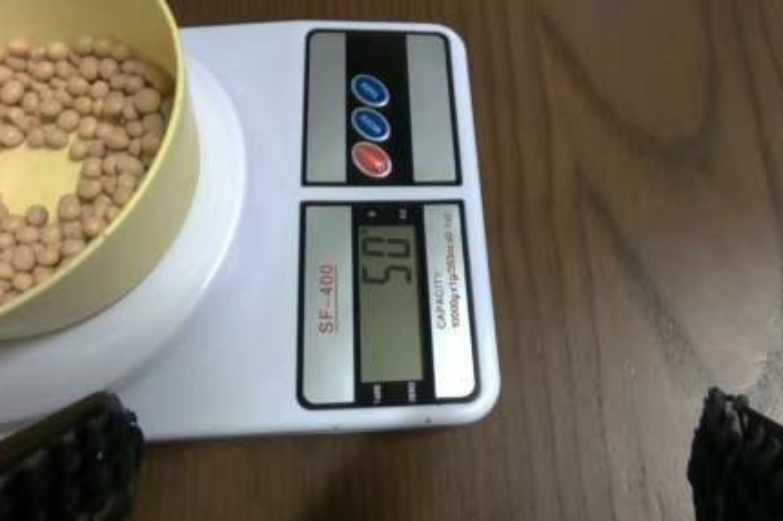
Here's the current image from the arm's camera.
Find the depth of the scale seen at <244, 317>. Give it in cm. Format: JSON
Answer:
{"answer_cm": 18.5}
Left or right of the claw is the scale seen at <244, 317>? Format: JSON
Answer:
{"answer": "left"}
